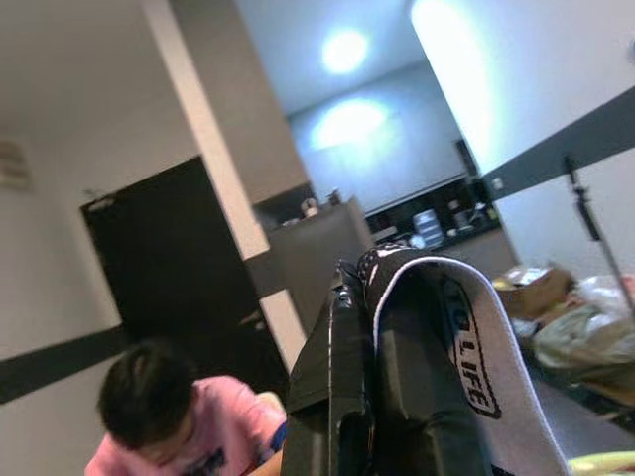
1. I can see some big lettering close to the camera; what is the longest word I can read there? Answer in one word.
LIFE
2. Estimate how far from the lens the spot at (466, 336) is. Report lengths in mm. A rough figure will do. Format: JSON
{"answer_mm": 85}
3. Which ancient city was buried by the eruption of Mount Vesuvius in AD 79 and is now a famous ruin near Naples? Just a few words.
Pompeii
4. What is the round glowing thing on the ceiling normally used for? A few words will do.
lighting the room
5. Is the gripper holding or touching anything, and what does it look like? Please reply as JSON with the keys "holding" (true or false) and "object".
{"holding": true, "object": "curved black and pale fabric-like item"}
